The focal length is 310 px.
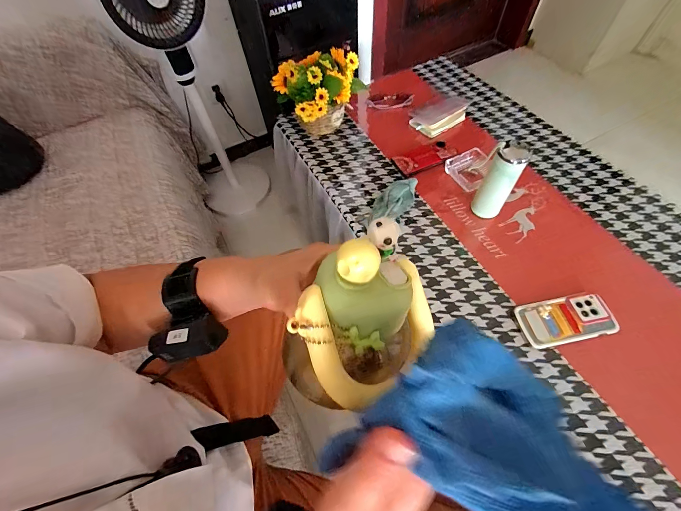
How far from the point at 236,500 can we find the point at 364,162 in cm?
73.0

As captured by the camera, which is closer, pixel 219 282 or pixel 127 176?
pixel 219 282

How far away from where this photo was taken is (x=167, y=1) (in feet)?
2.21

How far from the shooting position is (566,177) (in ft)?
2.46

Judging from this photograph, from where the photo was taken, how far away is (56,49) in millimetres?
834

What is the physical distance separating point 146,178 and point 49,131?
1.239 feet

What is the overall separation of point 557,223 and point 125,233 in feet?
3.35

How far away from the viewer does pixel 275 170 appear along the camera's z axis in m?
1.36

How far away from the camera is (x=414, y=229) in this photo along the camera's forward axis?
0.70 metres

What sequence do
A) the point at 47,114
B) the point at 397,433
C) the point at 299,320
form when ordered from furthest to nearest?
the point at 47,114 → the point at 299,320 → the point at 397,433

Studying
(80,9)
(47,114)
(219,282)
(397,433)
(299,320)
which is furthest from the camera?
(47,114)

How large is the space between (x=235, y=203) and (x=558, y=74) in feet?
6.19

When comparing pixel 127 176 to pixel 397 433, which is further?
pixel 127 176

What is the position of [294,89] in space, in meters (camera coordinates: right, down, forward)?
(-0.111, -0.397, 0.733)

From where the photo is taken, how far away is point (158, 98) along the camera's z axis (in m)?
1.05

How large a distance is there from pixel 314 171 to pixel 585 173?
2.223ft

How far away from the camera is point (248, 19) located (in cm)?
104.5

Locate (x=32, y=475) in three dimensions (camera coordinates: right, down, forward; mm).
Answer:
(-177, 126, 175)

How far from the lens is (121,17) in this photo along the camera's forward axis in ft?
2.18

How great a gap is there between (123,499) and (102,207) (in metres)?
0.82

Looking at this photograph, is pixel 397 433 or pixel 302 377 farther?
pixel 302 377

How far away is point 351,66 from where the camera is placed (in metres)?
0.75

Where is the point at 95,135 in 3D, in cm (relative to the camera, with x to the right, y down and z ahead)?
(-74.0, -36.3, 92.2)
